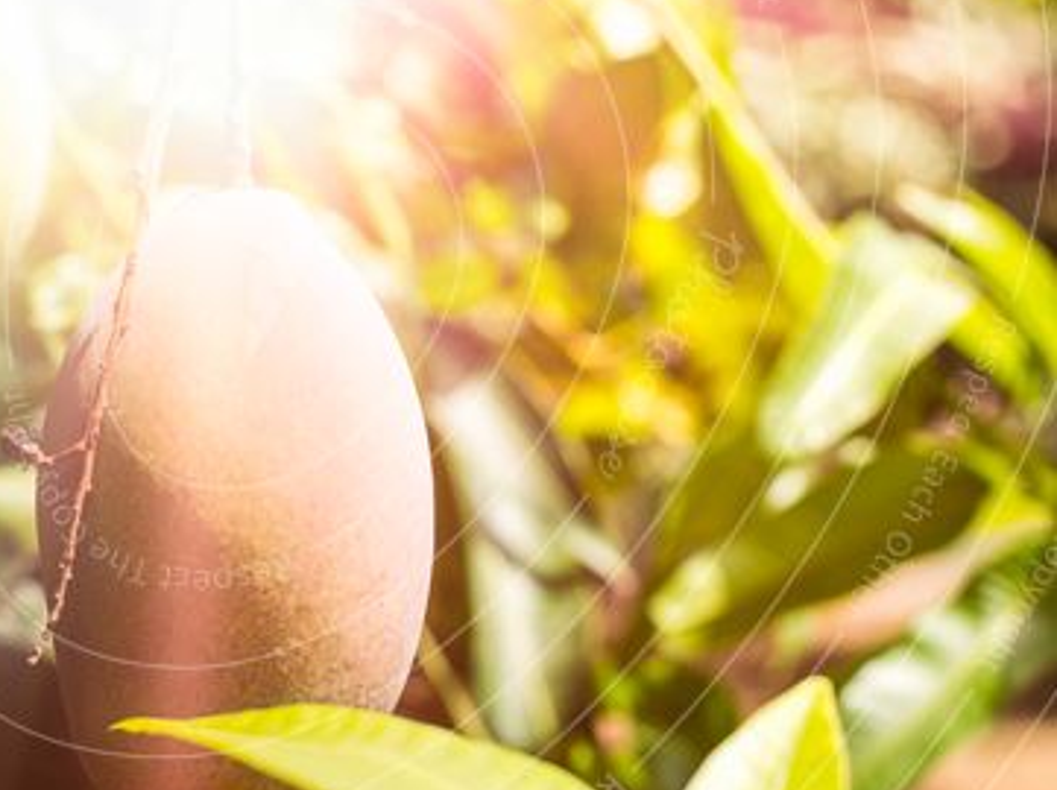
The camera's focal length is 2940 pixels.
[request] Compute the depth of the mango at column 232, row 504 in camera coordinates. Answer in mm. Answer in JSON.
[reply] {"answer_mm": 524}
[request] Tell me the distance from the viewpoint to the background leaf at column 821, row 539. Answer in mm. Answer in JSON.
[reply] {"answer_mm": 637}
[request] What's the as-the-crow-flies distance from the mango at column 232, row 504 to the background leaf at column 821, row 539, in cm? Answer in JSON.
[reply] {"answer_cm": 16.9}
